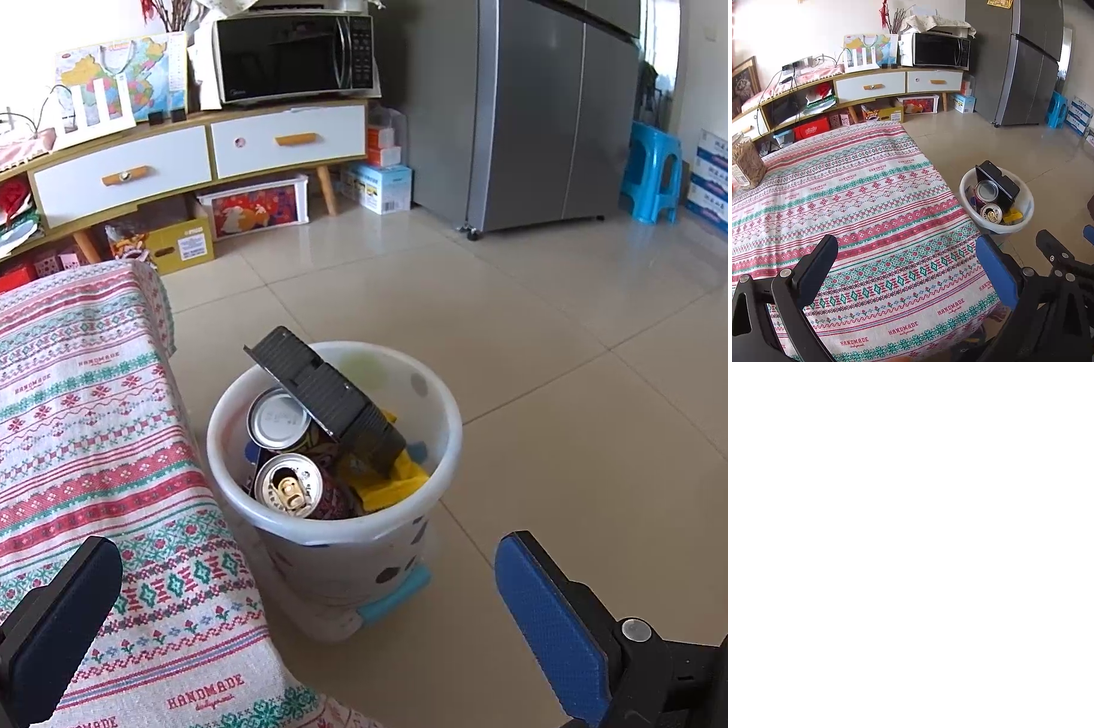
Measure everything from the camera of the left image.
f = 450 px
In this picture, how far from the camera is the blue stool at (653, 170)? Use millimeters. 1410mm.
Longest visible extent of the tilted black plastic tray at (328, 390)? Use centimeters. 14.4cm.
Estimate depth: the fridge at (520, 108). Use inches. 38.4in.
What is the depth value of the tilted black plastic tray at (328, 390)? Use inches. 11.9in.
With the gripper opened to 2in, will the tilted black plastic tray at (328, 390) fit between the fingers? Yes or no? Yes.
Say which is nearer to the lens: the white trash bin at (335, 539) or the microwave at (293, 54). The white trash bin.
